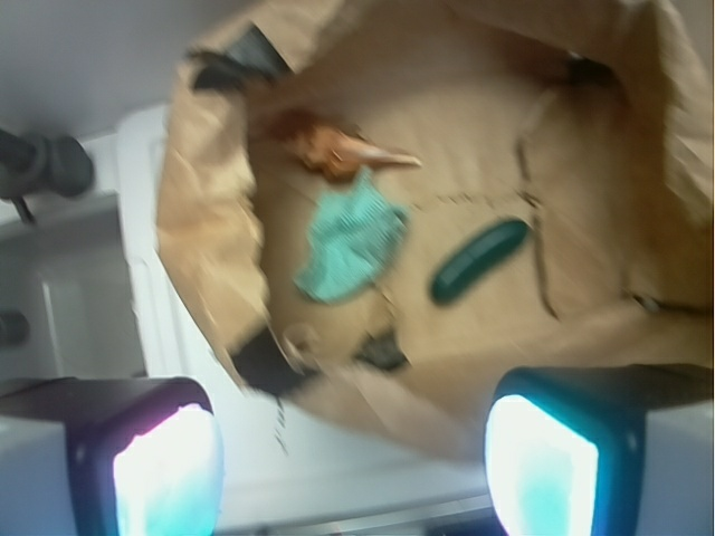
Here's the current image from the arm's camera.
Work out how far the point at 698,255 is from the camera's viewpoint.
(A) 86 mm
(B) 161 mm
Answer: B
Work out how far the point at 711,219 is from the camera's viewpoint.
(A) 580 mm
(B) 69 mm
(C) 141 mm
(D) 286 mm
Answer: C
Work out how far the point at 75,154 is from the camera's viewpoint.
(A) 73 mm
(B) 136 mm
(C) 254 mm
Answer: C
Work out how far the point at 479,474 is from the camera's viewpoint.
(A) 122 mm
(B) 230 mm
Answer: B
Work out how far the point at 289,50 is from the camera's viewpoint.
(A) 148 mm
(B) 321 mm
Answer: A
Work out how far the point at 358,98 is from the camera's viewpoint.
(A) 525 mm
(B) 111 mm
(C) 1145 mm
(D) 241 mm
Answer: D
